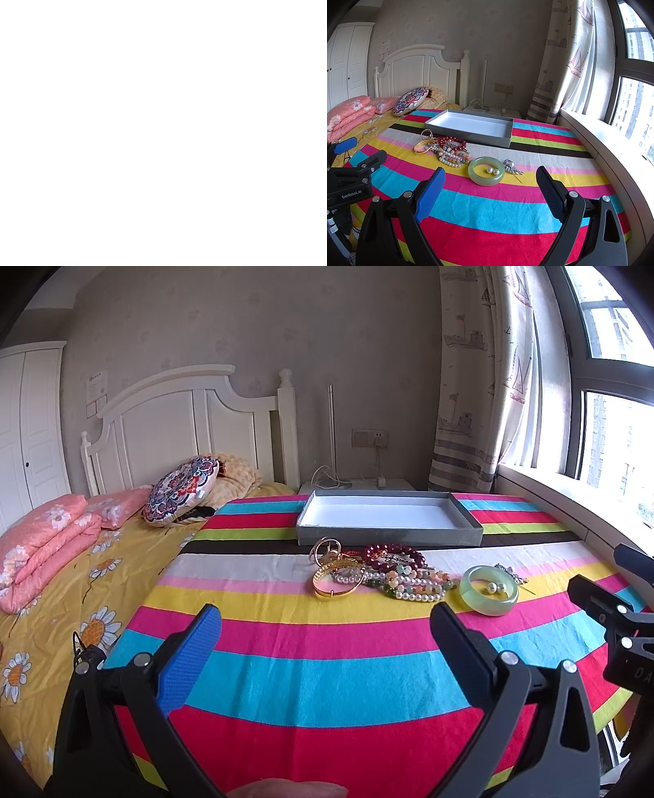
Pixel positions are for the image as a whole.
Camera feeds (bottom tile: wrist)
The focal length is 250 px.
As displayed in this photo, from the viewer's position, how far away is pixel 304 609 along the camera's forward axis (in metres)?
0.263

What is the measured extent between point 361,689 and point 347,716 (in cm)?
2.8

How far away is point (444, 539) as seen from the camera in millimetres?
352

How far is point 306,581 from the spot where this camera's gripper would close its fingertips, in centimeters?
18.1

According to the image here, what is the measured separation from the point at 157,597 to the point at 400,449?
3.843 ft

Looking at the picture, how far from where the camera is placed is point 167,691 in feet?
0.185

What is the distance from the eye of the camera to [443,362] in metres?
0.780

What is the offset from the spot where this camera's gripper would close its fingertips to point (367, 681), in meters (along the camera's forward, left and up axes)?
(0.051, -0.035, -0.086)

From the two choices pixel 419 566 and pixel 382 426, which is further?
pixel 382 426

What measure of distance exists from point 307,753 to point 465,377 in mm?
1098

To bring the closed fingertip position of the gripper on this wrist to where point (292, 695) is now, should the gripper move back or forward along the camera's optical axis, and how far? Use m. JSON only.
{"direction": "forward", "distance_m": 0.043}

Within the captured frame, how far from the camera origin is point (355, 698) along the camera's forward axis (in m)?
0.168

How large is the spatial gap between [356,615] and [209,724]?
0.581 ft

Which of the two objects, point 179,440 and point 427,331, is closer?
point 427,331

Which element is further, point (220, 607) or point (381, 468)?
point (381, 468)

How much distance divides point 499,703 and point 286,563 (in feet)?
1.043

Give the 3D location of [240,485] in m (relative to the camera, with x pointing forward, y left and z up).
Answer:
(1.021, 0.366, 0.211)

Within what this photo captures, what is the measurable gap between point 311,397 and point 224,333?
59.0 centimetres

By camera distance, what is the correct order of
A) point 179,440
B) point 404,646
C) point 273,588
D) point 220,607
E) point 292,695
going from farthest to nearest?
point 179,440, point 273,588, point 220,607, point 404,646, point 292,695

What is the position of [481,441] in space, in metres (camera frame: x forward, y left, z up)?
(0.742, -0.560, 0.336)

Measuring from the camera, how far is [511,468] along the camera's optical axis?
618mm

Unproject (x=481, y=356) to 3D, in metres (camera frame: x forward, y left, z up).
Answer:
(0.621, -0.574, 0.661)

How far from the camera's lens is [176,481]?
2.833 feet

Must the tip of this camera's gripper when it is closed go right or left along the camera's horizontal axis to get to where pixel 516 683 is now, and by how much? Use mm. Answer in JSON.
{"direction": "right", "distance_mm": 57}

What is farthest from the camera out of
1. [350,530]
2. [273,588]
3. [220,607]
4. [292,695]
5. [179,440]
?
[179,440]

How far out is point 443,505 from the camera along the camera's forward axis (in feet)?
1.602

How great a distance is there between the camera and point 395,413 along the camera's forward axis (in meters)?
1.073
